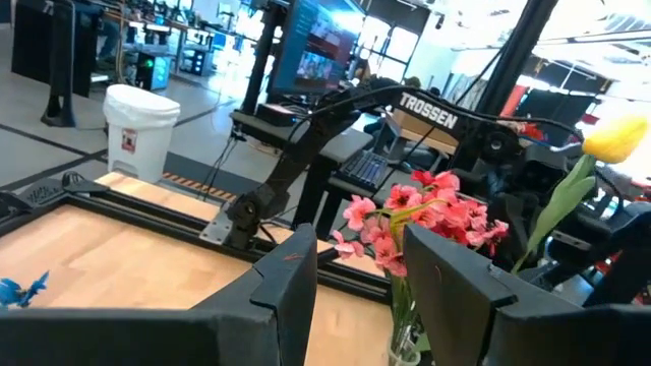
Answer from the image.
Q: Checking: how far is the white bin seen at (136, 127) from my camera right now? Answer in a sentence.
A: It's roughly 225 centimetres from the lens.
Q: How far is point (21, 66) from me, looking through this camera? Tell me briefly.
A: Roughly 347 centimetres.
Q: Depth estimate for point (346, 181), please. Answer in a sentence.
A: The camera is 120 centimetres from point (346, 181).
